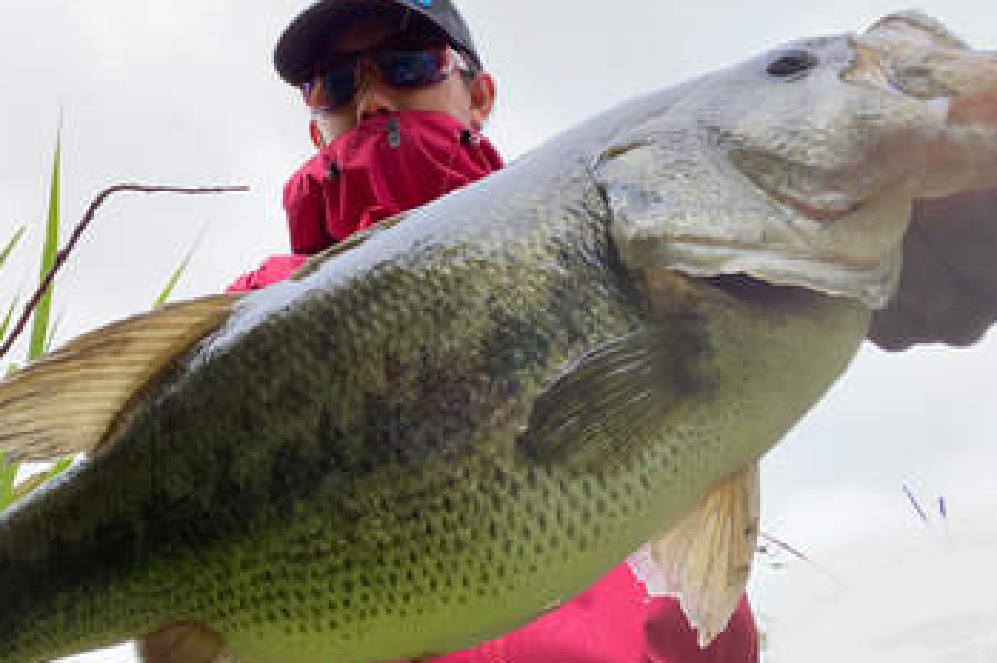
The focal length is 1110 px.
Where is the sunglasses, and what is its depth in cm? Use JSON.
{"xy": [387, 70], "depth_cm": 100.3}
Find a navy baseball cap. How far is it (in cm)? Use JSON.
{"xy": [364, 4], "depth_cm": 98.8}
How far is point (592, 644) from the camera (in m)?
0.664
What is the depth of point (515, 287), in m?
0.486
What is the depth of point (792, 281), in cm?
46.9
